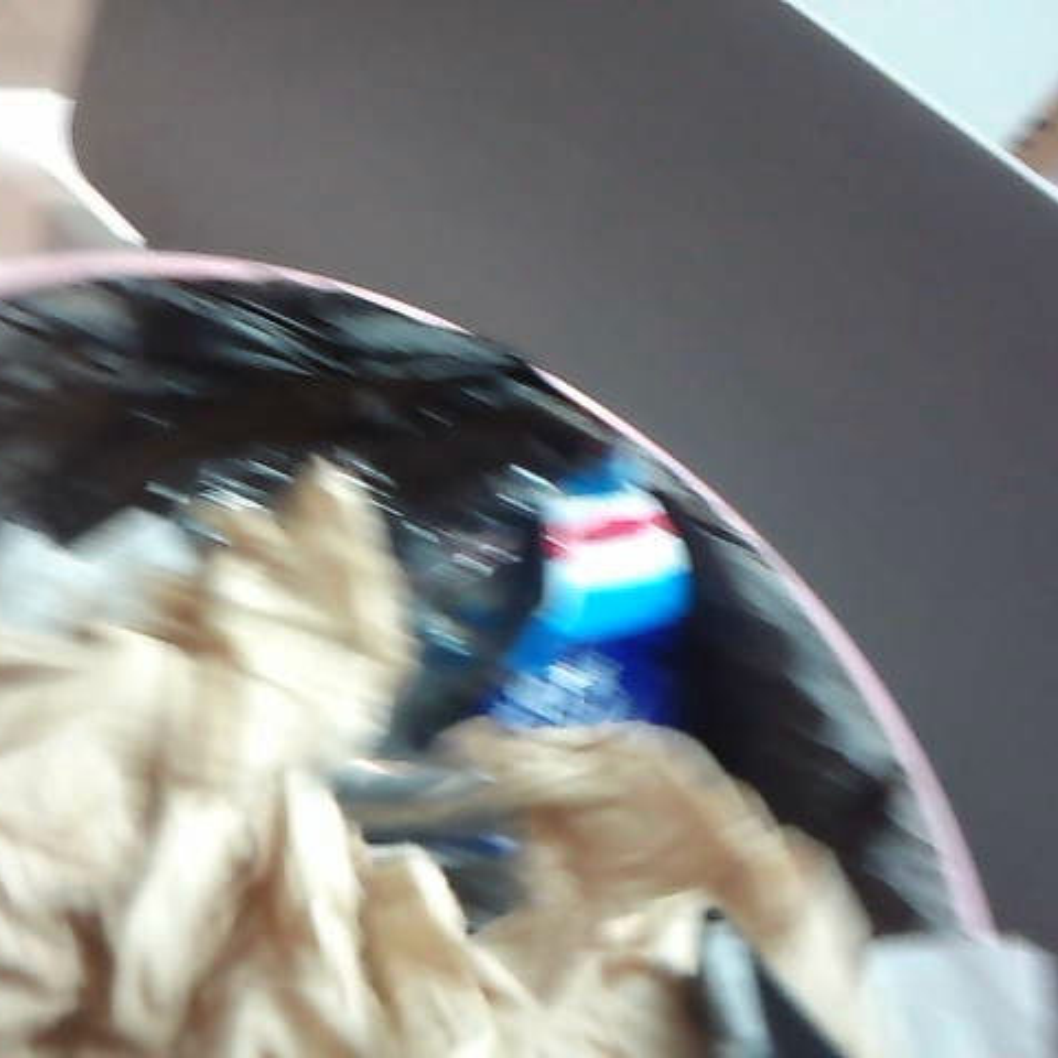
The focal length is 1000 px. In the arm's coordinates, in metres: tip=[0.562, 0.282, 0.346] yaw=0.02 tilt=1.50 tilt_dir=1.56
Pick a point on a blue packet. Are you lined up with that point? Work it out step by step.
Blue packet: at (605, 598)
Spot straight below the gripper: (285, 1044)
Offset right in the picture: about 0.055 m
Offset up in the picture: about 0.113 m
Picture right, in the arm's axes = (cos(yaw), sin(yaw)) = (cos(0.02), sin(0.02)) = (1.000, 0.020)
Picture up, in the arm's axes = (-sin(yaw), cos(yaw)) = (-0.020, 1.000)
Move = offset right * picture right + offset up * picture up = 0.055 * (1.000, 0.020) + 0.113 * (-0.020, 1.000) = (0.053, 0.114) m
Target = tip + move = (0.562, 0.282) + (0.053, 0.114) = (0.615, 0.396) m
Length of the move = sqrt(0.053^2 + 0.114^2) = 0.126 m
Lined up (within 0.02 m)? 0.126 >= 0.02, so no
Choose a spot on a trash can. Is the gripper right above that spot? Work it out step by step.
Trash can: at (792, 620)
Spot straight below the gripper: (285, 1044)
Offset right in the picture: about 0.108 m
Offset up in the picture: about 0.129 m
Picture right, in the arm's axes = (cos(yaw), sin(yaw)) = (cos(0.02), sin(0.02)) = (1.000, 0.020)
Picture up, in the arm's axes = (-sin(yaw), cos(yaw)) = (-0.020, 1.000)
Move = offset right * picture right + offset up * picture up = 0.108 * (1.000, 0.020) + 0.129 * (-0.020, 1.000) = (0.105, 0.131) m
Target = tip + move = (0.562, 0.282) + (0.105, 0.131) = (0.667, 0.413) m
Length of the move = sqrt(0.105^2 + 0.131^2) = 0.168 m
Lined up (within 0.02 m)? 0.168 >= 0.02, so no
